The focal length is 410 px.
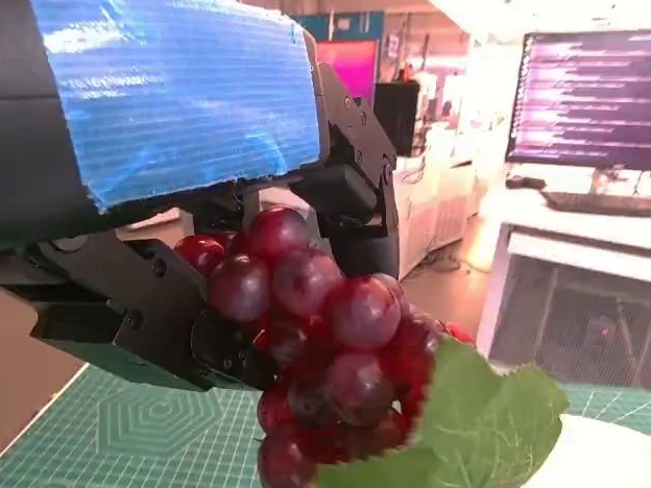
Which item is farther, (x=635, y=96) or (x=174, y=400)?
(x=635, y=96)

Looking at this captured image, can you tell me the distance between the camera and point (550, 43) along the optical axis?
113.3 centimetres

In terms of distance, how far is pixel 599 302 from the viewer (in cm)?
142.6

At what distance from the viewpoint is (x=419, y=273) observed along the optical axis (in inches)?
115.13

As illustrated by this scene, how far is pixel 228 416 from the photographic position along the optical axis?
14.26 inches

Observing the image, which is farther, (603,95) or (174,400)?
(603,95)

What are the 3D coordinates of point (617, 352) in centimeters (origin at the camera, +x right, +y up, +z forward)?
(103.0, -38.5, 143.5)

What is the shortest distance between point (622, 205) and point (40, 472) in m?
1.476

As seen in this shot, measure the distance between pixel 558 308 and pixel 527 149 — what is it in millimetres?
637

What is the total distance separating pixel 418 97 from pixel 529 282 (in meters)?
1.019

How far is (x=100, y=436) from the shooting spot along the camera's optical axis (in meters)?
0.329

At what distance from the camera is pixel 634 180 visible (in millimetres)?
1291

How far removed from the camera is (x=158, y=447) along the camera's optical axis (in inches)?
12.71

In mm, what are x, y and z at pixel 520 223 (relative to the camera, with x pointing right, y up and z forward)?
(568, 59, 1194)

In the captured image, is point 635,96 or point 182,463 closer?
point 182,463

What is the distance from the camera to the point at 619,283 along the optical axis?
4.495ft

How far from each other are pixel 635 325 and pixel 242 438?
153.4 centimetres

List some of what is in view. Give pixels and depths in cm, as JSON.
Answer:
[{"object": "mat", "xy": [146, 429], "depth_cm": 34.0}]
